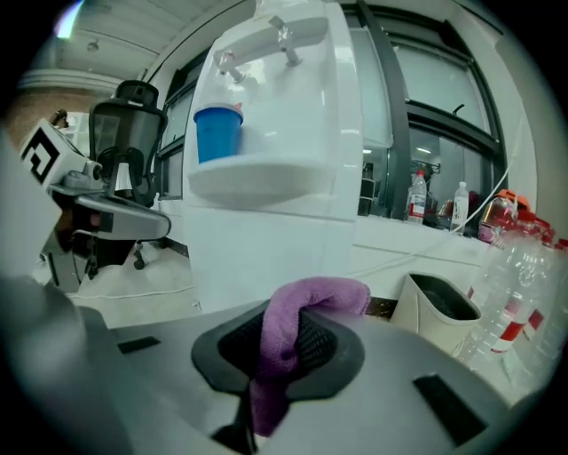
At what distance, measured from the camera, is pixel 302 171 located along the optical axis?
11.9cm

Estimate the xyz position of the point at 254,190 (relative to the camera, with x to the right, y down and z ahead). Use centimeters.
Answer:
(-3.4, -4.7, 14.7)

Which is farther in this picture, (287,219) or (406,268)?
(406,268)

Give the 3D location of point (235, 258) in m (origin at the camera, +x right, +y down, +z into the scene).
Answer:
(-0.071, 0.038, 0.190)

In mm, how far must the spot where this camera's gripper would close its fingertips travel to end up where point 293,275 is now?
58

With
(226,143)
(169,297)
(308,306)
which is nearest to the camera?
(308,306)

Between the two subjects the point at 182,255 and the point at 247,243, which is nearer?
the point at 247,243

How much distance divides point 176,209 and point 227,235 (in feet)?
3.04

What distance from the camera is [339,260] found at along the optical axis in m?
0.14

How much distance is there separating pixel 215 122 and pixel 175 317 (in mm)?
611

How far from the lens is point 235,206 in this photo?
17.1 centimetres

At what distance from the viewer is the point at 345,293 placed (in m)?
0.09

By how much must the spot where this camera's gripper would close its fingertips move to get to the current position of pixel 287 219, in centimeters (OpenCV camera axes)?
(1.1, -6.7, 4.3)

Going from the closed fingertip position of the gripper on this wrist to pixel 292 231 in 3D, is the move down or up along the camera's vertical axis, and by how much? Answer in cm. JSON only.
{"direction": "up", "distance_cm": 5.4}

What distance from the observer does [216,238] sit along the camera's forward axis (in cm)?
19.8

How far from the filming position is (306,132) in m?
0.14

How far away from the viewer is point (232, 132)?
149 mm

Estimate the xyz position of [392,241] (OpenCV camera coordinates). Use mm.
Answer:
(382, 31, 396)

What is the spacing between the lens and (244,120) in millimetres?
172

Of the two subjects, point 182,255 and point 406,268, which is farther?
point 182,255

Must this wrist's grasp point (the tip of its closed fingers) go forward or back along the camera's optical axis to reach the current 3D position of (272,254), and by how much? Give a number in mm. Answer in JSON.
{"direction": "forward", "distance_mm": 59}

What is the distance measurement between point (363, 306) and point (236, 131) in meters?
0.24

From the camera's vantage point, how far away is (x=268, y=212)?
0.16m

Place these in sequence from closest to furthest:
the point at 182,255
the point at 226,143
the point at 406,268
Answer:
the point at 226,143
the point at 406,268
the point at 182,255

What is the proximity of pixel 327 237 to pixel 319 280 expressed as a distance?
5.7 centimetres

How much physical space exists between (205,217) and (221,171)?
0.10m

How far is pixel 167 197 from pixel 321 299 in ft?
6.77
